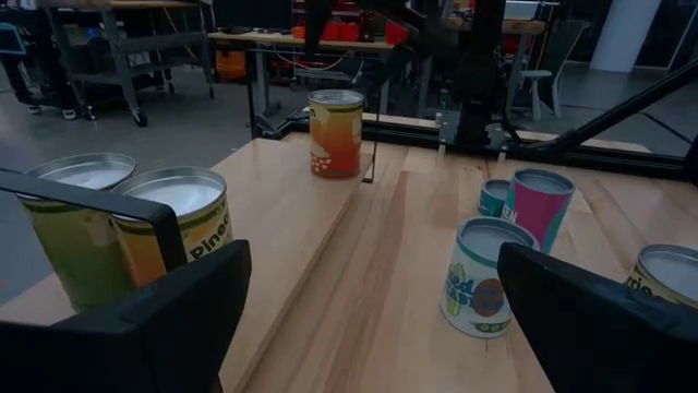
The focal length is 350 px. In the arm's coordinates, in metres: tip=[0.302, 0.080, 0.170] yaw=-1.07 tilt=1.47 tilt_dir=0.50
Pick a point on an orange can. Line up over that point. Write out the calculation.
Orange can: at (335, 133)
Going straight down, the gripper lands: below the picture
Gap right in the picture ≈ -0.030 m
Gap up in the picture ≈ 0.335 m
Picture right, in the arm's axes = (cos(yaw), sin(yaw)) = (cos(-1.07), sin(-1.07)) = (0.480, -0.877)
Picture up, in the arm's axes = (-sin(yaw), cos(yaw)) = (0.877, 0.480)
Move = gap right × picture right + gap up × picture up = -0.030 × (0.480, -0.877) + 0.335 × (0.877, 0.480) = (0.279, 0.187) m
Goal = tip + move = (0.302, 0.080) + (0.279, 0.187) = (0.581, 0.267) m
Distance to move = √(0.279² + 0.187²) = 0.336 m
Lined up to begin with (within 0.02 m)? 0.336 ≥ 0.02, so no
